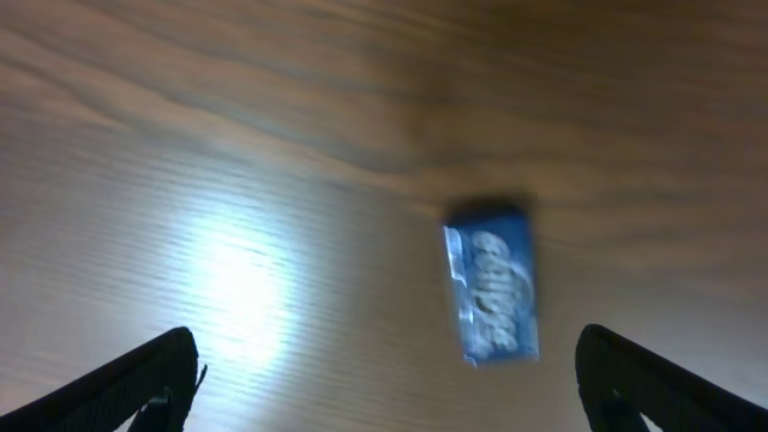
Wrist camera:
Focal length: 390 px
Determine whether the gripper is lined up with the blue Eclipse gum pack @ 489,241 to a tolerance of 22 mm.
No

